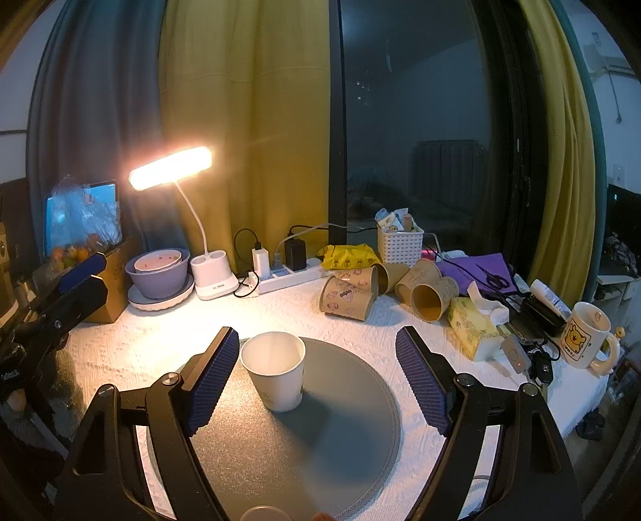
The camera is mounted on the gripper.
Input: What's the z-distance of point 299,154 from the camera (m)? Number only.
Output: 0.522
Input: what is distance of the lit desk lamp to the camera
Use m. Number only.
Output: 0.349
Input: Locate the mat and estimate the distance from the camera (m).
Output: 321,441, 0.221 m
Input: Give me the depth of the power strip. Use m. Number only.
Output: 0.560
Input: Give a pixel on a tissue box, and its distance along the optical axis in m.
Output: 475,328, 0.316 m
Input: Along the viewing direction, how far away is point 498,394 (m)? Number only.
Output: 0.062
